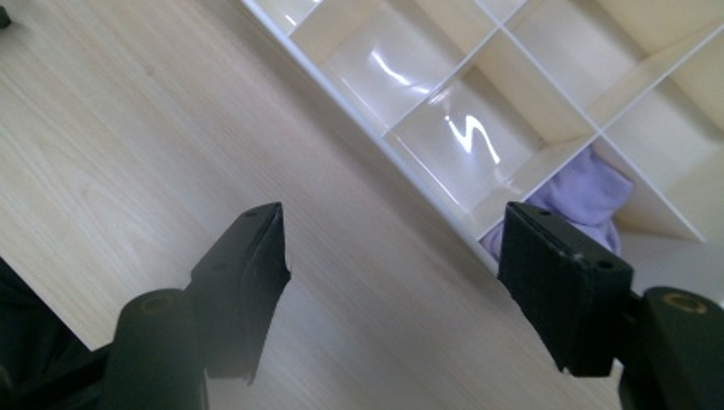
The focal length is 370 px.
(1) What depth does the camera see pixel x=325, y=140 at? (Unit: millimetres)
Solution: Approx. 203 millimetres.
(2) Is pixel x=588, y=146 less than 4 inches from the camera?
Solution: Nope.
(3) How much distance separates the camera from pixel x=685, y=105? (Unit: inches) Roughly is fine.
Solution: Approx. 7 inches.
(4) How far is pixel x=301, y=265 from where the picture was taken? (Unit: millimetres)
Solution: Approx. 210 millimetres.
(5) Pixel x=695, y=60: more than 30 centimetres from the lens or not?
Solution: Nope.
